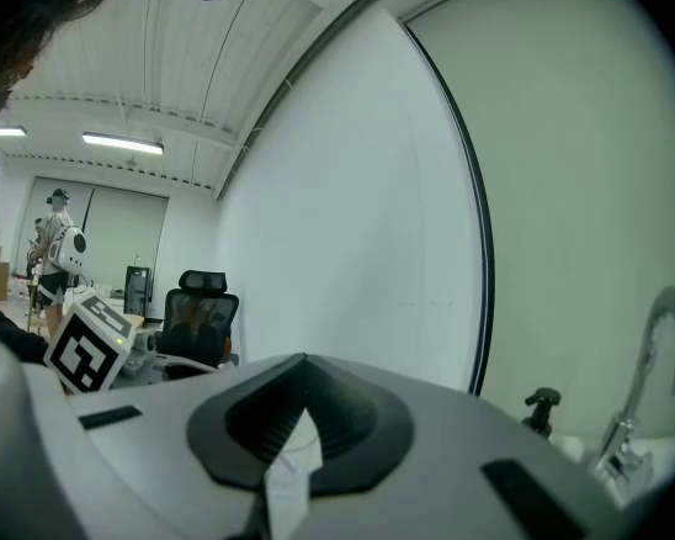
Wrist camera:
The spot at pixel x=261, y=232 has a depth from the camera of 108.9 cm.
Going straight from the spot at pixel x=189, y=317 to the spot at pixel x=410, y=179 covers 138.3 cm.
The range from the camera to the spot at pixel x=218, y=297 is 113.2 cm.
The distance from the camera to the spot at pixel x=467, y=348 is 28.1 cm.
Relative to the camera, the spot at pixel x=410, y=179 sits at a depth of 40.0 cm.
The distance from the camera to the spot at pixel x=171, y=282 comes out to 272.2 cm.
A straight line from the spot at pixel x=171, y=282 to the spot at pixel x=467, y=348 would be 413.3 cm long.
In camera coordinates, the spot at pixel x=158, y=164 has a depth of 215.2 cm.
